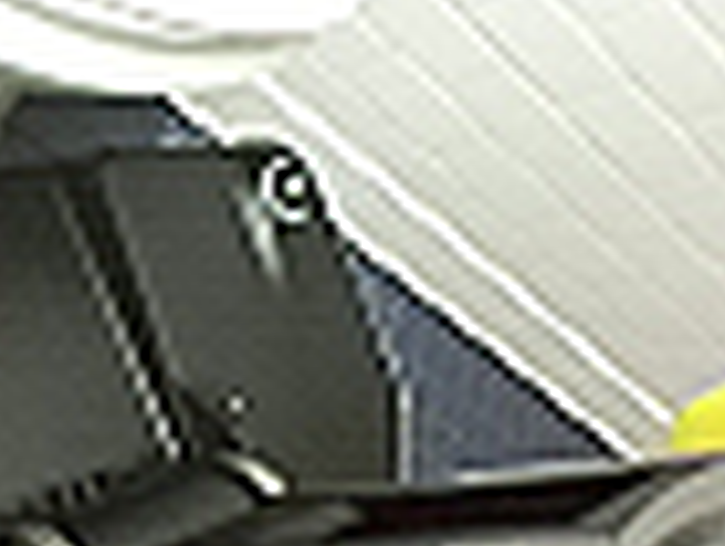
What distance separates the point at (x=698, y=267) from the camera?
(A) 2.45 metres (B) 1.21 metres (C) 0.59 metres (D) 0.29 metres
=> B
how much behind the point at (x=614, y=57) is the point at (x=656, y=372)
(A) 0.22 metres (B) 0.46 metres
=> B
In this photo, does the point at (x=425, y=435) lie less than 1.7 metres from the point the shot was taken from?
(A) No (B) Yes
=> B
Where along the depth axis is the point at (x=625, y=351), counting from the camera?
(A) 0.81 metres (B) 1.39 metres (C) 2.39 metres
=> B
